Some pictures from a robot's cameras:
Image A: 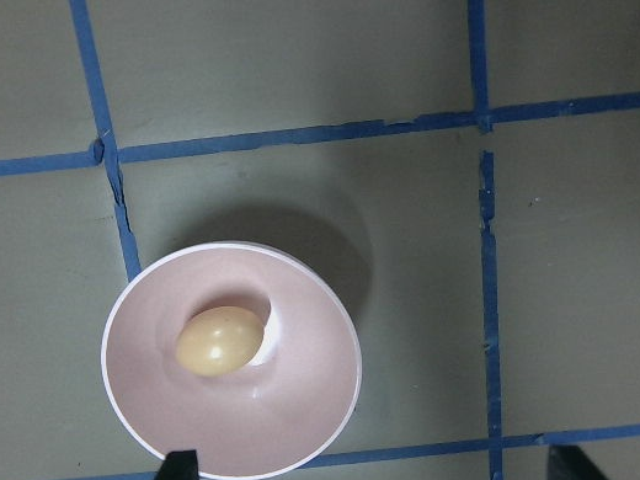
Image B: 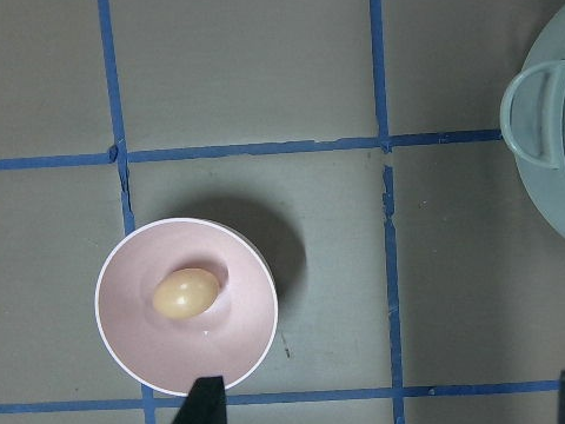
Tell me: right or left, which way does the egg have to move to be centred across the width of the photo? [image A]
right

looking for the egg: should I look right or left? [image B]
left

